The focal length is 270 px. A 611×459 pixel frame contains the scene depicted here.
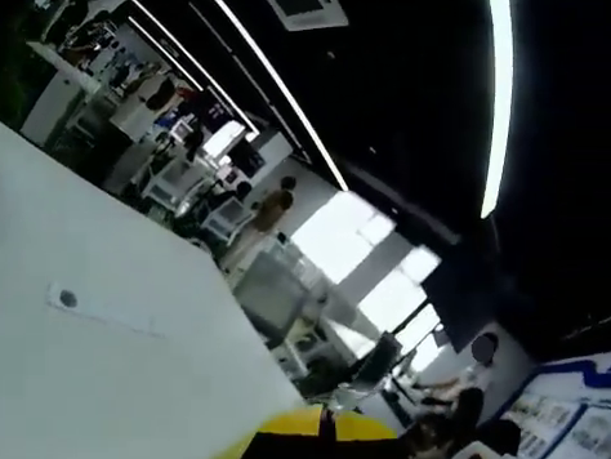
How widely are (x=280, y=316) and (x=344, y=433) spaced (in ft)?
5.03

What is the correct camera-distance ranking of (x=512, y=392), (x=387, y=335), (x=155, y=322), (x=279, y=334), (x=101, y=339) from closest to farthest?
1. (x=101, y=339)
2. (x=155, y=322)
3. (x=387, y=335)
4. (x=279, y=334)
5. (x=512, y=392)

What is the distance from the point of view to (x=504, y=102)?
1.17 m

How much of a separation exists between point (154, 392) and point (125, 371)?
63 millimetres

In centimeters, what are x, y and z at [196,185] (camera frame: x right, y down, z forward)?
(-110.1, -48.3, 261.0)

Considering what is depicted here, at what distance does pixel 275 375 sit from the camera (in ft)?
2.49

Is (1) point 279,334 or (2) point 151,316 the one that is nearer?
(2) point 151,316

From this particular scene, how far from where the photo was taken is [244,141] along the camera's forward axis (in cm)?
344.9

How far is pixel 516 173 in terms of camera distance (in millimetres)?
1915

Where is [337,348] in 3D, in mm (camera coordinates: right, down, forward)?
(249, 956, 2044)

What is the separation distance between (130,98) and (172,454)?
8.496 ft

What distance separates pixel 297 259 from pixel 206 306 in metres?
3.98

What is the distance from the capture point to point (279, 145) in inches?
252.17

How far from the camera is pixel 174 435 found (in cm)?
30.9

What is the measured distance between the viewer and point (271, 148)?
250.28 inches

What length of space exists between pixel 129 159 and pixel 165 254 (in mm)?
2191

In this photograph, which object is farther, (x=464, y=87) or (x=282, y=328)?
(x=464, y=87)

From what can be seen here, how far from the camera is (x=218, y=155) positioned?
6522 millimetres

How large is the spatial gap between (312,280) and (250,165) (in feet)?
7.36

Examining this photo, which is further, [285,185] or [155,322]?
[285,185]

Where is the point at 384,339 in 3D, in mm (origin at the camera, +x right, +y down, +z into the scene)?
(272, 374, 855)

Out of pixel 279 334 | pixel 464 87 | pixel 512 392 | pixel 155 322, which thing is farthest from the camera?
pixel 512 392

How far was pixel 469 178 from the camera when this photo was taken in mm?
2623
